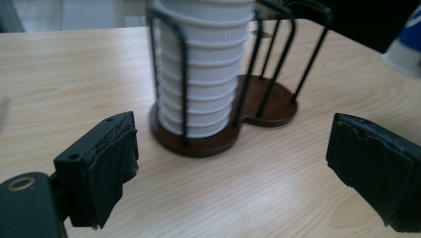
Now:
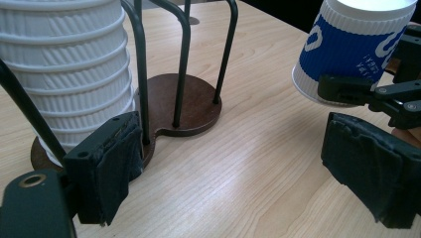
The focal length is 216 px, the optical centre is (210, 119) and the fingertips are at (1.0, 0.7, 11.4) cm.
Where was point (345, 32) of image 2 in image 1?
out of view
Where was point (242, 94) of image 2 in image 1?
[315, 101]
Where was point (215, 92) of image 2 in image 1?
[294, 94]
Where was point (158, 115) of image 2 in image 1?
[245, 105]
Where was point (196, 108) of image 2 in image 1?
[274, 105]
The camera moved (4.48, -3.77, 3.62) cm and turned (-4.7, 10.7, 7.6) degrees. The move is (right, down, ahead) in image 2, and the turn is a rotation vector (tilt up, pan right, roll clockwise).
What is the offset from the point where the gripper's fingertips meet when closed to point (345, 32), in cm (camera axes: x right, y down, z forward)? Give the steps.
Same point in image 1: out of view, so can't triangulate
Depth ≈ 16.7 cm
Right of the camera = (x − centre x) × depth ÷ focal length = (345 − 210) × 16.7 ÷ 216 = 10.4 cm
Down from the camera = (y − centre y) × depth ÷ focal length = (32 − 119) × 16.7 ÷ 216 = -6.7 cm
From the fingertips = (right, down, depth) − fingertips = (10.4, -6.7, 16.7) − (1.0, 0.7, 11.4) = (9.4, -7.4, 5.3) cm
Is that point where the fingertips would close? no
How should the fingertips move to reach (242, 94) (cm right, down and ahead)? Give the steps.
Same point in image 1: (315, 101)
Lens distortion: small
Without the rotation = (315, 101) rotated by (4.7, -10.7, -7.6) degrees = (266, 74)
Disparity in x = 266 − 242 = 24 px
Pixels from centre = 266 − 210 = 56 px
Depth = (focal length × move right − pixels from centre × move ahead) ÷ disparity = (216 × 4.48 − 56 × 3.62) ÷ 24 = (967.68 − 202.72) ÷ 24 = 764.96 ÷ 24 = 31.9 cm
Right of the camera = (x − centre x) × depth ÷ focal length = (242 − 210) × 31.9 ÷ 216 = 4.7 cm
Down from the camera = (y − centre y) × depth ÷ focal length = (94 − 119) × 31.9 ÷ 216 = -3.7 cm
From the fingertips = (right, down, depth) − fingertips = (4.7, -3.7, 31.9) − (1.0, 0.7, 11.4) = (3.7, -4.4, 20.5) cm
Is that point where the fingertips would close? no
